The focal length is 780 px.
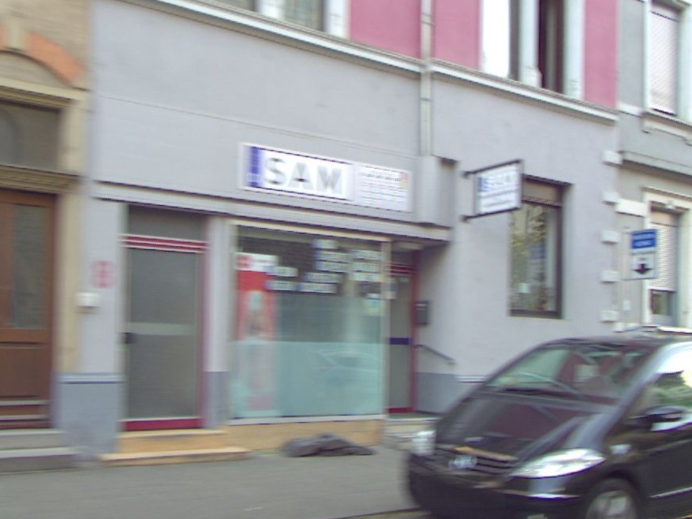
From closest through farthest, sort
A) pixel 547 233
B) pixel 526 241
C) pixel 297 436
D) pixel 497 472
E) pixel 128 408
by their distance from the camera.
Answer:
pixel 497 472
pixel 128 408
pixel 297 436
pixel 547 233
pixel 526 241

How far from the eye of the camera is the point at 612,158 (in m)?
13.6

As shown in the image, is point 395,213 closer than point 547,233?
Yes

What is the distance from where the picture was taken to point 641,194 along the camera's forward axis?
14.3 meters

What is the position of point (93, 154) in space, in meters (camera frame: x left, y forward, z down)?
(2.72, 8.25, -1.09)

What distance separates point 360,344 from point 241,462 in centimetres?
279

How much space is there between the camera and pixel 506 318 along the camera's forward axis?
38.9ft

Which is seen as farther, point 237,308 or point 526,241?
point 526,241

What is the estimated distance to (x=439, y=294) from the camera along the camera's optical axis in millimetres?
11348

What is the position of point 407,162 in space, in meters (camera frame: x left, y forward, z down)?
(-0.80, 10.96, -1.26)

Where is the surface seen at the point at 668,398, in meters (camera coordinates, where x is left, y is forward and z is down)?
(-2.68, 6.77, 1.14)

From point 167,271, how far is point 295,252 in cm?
557

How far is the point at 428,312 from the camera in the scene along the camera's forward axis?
1150 centimetres

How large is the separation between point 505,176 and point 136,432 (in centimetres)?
577

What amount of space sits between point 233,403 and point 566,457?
470 centimetres

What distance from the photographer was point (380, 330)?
10576 millimetres

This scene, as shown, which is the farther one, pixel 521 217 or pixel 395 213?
pixel 521 217

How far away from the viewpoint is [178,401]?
8.95 meters

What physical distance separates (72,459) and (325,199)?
4.43 metres

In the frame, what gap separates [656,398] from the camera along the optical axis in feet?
22.4

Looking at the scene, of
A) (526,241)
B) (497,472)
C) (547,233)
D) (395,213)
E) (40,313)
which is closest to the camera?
(497,472)

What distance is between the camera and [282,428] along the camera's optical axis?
951 centimetres

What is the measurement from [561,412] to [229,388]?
4487 mm
